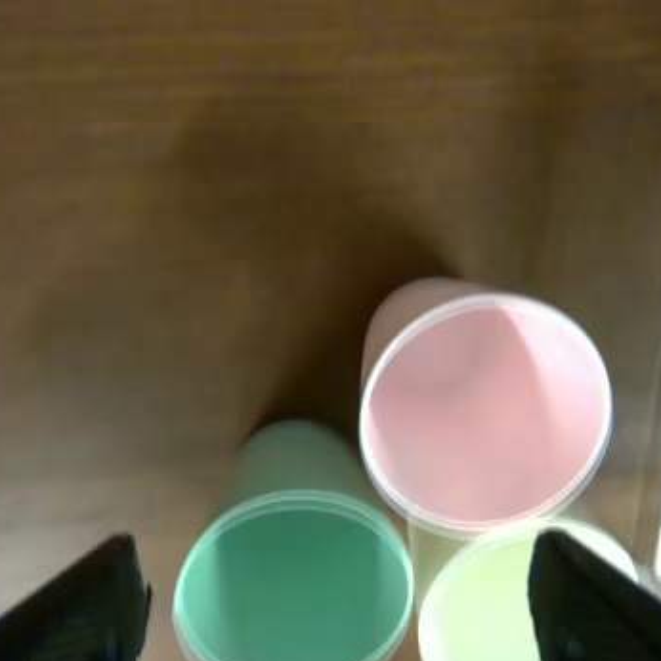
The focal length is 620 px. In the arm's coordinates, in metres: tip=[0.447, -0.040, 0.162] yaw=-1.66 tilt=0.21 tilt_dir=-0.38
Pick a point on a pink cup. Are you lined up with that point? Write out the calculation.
Pink cup: pixel (484, 411)
Going straight down, the gripper lands at: (319, 321)
Offset right in the picture ≈ 0.065 m
Offset up in the picture ≈ -0.032 m
Picture right, in the arm's axes = (cos(yaw), sin(yaw)) = (cos(-1.66), sin(-1.66)) = (-0.089, -0.996)
Picture up, in the arm's axes = (-sin(yaw), cos(yaw)) = (0.996, -0.089)
Move = offset right · picture right + offset up · picture up = 0.065 · (-0.089, -0.996) + (-0.032) · (0.996, -0.089) = (-0.038, -0.062) m
Goal = tip + move = (0.447, -0.040) + (-0.038, -0.062) = (0.409, -0.102) m
Length of the move = √((-0.038)² + (-0.062)²) = 0.073 m
Lined up (within 0.02 m)? 0.073 ≥ 0.02, so no
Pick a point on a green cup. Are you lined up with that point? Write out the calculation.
Green cup: pixel (293, 602)
Going straight down, the gripper lands at: (319, 321)
Offset right in the picture ≈ -0.012 m
Offset up in the picture ≈ -0.094 m
Picture right, in the arm's axes = (cos(yaw), sin(yaw)) = (cos(-1.66), sin(-1.66)) = (-0.089, -0.996)
Picture up, in the arm's axes = (-sin(yaw), cos(yaw)) = (0.996, -0.089)
Move = offset right · picture right + offset up · picture up = -0.012 · (-0.089, -0.996) + (-0.094) · (0.996, -0.089) = (-0.093, 0.020) m
Goal = tip + move = (0.447, -0.040) + (-0.093, 0.020) = (0.354, -0.020) m
Length of the move = √((-0.093)² + 0.020²) = 0.095 m
Lined up (within 0.02 m)? 0.095 ≥ 0.02, so no
